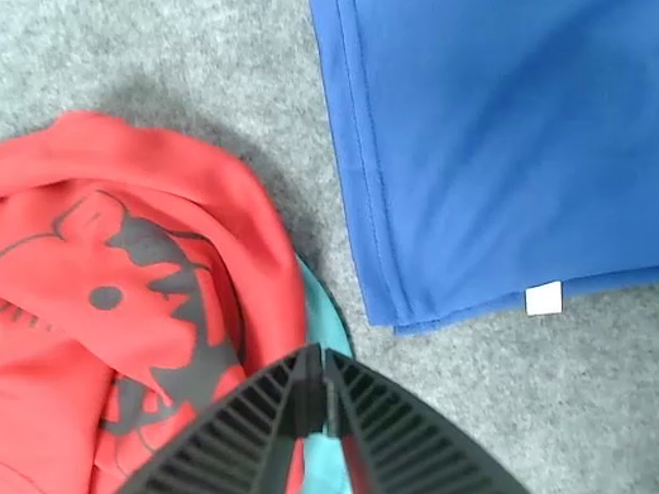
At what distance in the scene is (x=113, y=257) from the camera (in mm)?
208

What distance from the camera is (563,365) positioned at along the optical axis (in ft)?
0.795

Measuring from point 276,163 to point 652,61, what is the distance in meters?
0.160

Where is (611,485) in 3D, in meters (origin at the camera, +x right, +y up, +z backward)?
(0.123, -0.104, -0.242)

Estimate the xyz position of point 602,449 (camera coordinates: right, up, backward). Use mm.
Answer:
(119, -88, -242)

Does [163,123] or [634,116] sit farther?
[163,123]

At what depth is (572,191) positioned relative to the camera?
0.233 meters

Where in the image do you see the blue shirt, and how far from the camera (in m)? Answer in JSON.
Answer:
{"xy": [562, 123], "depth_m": 0.232}

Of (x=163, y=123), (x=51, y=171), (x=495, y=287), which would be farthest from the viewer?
(x=163, y=123)

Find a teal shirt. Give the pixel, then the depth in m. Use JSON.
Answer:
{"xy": [319, 315], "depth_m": 0.252}

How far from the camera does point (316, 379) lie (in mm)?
121

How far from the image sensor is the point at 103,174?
0.220m

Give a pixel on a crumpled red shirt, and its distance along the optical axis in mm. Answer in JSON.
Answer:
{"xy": [81, 287], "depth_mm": 201}

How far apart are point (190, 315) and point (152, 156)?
0.067 metres

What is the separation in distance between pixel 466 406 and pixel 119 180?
17.3cm

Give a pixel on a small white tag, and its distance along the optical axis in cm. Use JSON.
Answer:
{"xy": [543, 298], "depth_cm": 24.1}

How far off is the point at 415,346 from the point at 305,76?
0.424ft

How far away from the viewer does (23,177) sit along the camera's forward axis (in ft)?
0.736

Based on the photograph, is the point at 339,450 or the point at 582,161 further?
the point at 339,450

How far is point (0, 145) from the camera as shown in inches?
9.63

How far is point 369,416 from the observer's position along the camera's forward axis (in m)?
0.105
